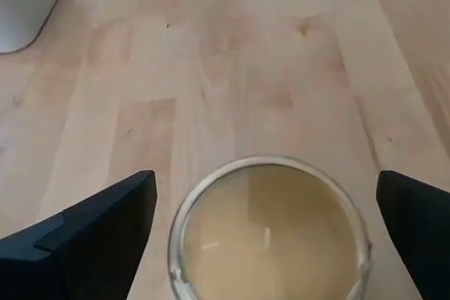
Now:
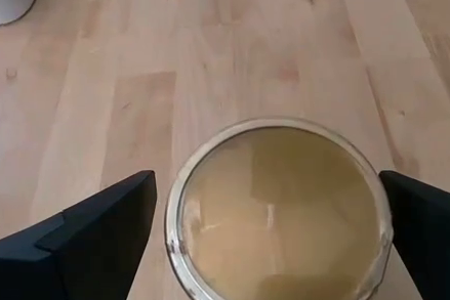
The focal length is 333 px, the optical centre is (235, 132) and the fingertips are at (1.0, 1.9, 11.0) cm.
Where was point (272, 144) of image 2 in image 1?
[266, 179]
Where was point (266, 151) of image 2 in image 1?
[260, 184]
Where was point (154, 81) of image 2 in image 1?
[155, 108]
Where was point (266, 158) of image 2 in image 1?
[260, 191]
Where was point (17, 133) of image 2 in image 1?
[23, 158]
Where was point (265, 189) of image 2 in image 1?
[260, 219]
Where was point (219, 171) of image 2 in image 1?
[218, 203]
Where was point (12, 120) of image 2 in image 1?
[18, 144]
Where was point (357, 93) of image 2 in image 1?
[347, 121]
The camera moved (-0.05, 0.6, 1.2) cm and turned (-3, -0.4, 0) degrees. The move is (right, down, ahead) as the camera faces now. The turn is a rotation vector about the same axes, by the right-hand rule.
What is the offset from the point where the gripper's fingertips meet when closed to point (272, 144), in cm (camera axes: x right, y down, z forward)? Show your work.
In image 1: (266, 179)
Lens distortion: small
Corrected for the turn = (266, 179) rotated by (3, 0.4, 0) degrees = (268, 161)
Parallax in y = 161 − 144 = 17 px
Pixels from centre = 161 − 132 = 29 px
Depth = (focal length × move down − pixels from centre × move ahead) / parallax = (333 × 0.6 − 29 × 1.2) / 17 = (199.8 − 34.8) / 17 = 165 / 17 = 9.7 cm
Right of the camera = (x − centre x) × depth / focal length = (272 − 235) × 9.7 / 333 = 1.1 cm
Down from the camera = (y − centre y) × depth / focal length = (144 − 132) × 9.7 / 333 = 0.3 cm
From the fingertips = (right, down, depth) − fingertips = (1.1, 0.3, 9.7) − (1.0, 1.9, 11.0) = (0.1, -1.6, -1.3) cm
Would the fingertips close on that exact spot? no
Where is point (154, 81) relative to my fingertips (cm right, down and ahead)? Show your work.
In image 1: (155, 108)
Lens distortion: small
Corrected for the turn = (155, 108) rotated by (3, 0.4, 0) degrees = (157, 90)
Parallax in y = 90 − 81 = 9 px, too small to triangulate
Depth by eye ≈ 25.8 cm
Right of the camera = (x − centre x) × depth / focal length = (154 − 235) × 25.8 / 333 = -6.3 cm
Down from the camera = (y − centre y) × depth / focal length = (81 − 132) × 25.8 / 333 = -4.0 cm
From the fingertips = (right, down, depth) − fingertips = (-6.3, -4.0, 25.8) − (1.0, 1.9, 11.0) = (-7.3, -5.9, 14.8) cm
Would the fingertips close on that exact spot? no
